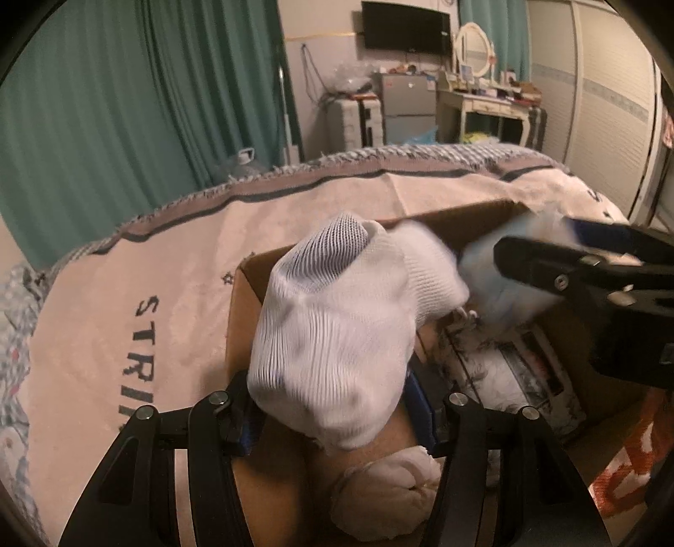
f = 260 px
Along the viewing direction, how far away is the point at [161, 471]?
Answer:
46 millimeters
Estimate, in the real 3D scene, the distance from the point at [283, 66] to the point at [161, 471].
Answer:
2107 millimeters
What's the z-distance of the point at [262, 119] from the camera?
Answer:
1642 millimeters
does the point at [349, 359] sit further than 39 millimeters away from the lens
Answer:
yes
